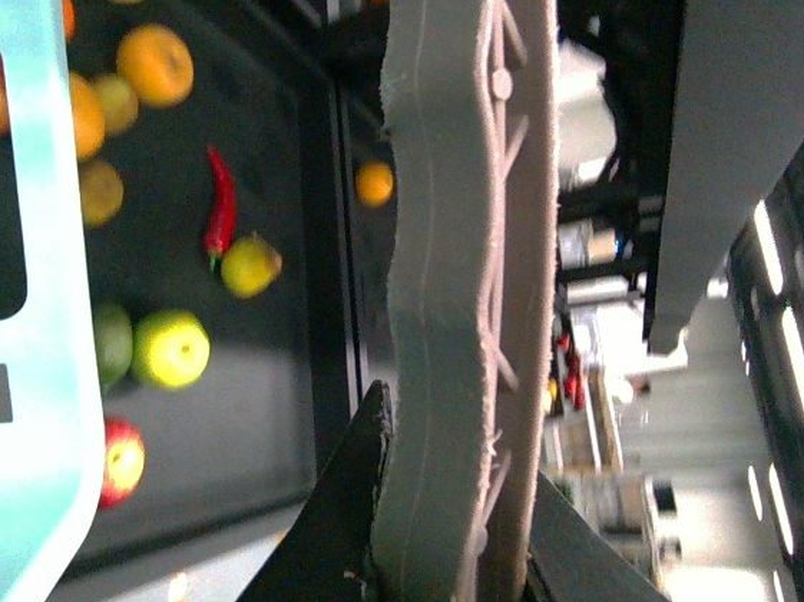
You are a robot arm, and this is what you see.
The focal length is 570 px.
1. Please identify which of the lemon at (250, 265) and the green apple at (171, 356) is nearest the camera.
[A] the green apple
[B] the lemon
[A]
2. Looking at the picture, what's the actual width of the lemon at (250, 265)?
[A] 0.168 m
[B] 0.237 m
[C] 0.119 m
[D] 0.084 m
[D]
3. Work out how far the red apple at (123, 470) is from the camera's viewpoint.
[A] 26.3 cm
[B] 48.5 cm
[B]
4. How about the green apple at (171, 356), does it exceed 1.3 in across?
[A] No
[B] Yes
[B]
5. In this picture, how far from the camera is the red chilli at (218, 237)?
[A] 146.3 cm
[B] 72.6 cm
[B]
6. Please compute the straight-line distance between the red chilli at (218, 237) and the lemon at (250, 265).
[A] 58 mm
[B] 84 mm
[A]
